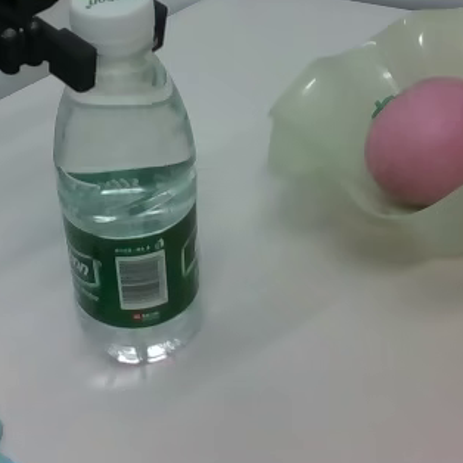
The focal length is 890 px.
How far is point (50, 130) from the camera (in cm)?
72.6
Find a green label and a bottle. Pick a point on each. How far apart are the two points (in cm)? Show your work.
Green label: pixel (130, 282), depth ~ 38.4 cm
Bottle: pixel (124, 142), depth ~ 36.0 cm
Gap across the image ~ 6.0 cm
Depth gap = 38.4 - 36.0 = 2.4 cm
Distance = sqrt(gap across the image**2 + depth gap**2) = sqrt(6.0**2 + 2.4**2) = 6.5 cm
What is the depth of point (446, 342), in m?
0.367
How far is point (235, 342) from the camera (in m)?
0.410
